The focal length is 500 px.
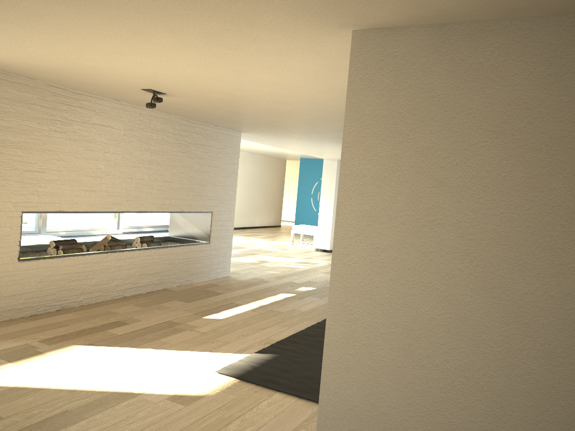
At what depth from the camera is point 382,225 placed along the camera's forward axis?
2.08 metres

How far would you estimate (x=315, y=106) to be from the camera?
13.6 feet

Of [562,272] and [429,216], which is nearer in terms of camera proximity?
[562,272]

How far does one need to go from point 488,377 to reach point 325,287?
185 inches

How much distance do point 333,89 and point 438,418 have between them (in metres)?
2.21

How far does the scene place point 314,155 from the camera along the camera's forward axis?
966 centimetres

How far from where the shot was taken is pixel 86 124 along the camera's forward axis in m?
4.48

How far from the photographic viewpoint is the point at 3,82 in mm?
3782

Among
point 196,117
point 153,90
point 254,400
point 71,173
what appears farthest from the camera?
point 196,117

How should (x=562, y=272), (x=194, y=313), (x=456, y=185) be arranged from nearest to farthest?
1. (x=562, y=272)
2. (x=456, y=185)
3. (x=194, y=313)

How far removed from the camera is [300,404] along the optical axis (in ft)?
9.51

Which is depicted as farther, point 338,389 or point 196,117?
point 196,117

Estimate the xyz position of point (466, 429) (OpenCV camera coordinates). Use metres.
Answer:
(0.69, 0.85, 1.92)

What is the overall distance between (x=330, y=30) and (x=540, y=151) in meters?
1.00

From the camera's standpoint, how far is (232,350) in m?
3.75

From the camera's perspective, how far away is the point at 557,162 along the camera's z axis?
1784 mm

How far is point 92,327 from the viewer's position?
4012 mm

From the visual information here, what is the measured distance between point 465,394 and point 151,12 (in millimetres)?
2028

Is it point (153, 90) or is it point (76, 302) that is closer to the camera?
point (153, 90)

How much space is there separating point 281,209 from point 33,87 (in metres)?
12.4

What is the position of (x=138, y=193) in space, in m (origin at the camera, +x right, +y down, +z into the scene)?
(-1.53, -0.16, 5.14)

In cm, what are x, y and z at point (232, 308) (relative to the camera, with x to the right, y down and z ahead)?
(-55, 100, 503)

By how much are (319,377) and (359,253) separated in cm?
151
